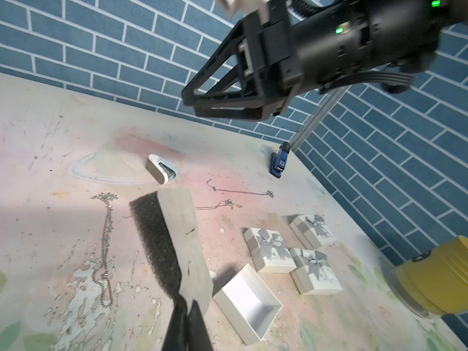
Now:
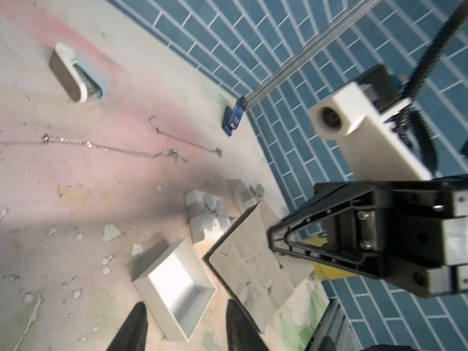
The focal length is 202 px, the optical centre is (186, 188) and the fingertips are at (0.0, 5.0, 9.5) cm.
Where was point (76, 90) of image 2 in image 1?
[161, 177]
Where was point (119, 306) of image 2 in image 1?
[205, 313]
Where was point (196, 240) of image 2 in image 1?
[259, 267]
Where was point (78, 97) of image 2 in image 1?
[162, 181]
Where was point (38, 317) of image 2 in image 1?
[160, 313]
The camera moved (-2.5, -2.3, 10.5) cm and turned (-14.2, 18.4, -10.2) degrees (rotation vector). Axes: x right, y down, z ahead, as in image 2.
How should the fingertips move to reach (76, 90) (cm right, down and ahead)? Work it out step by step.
Same point in image 1: (161, 177)
Lens distortion: small, but non-square pixels can throw off triangulation
Depth ≈ 24.3 cm
Right of the camera ≈ -13.2 cm
Down from the camera ≈ -11.1 cm
From the fingertips = (right, down, depth) - fingertips = (-13.2, -11.1, 24.3) - (0.0, 5.0, 9.5) = (-13.2, -16.1, 14.8) cm
Would the fingertips close on that exact spot? no
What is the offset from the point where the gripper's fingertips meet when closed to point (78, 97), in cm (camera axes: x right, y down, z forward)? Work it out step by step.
Same point in image 1: (162, 181)
Lens distortion: small, but non-square pixels can throw off triangulation
Depth ≈ 24.6 cm
Right of the camera ≈ -13.2 cm
Down from the camera ≈ -10.5 cm
From the fingertips = (right, down, depth) - fingertips = (-13.2, -10.5, 24.6) - (0.0, 5.0, 9.5) = (-13.2, -15.5, 15.1) cm
Would the fingertips close on that exact spot? no
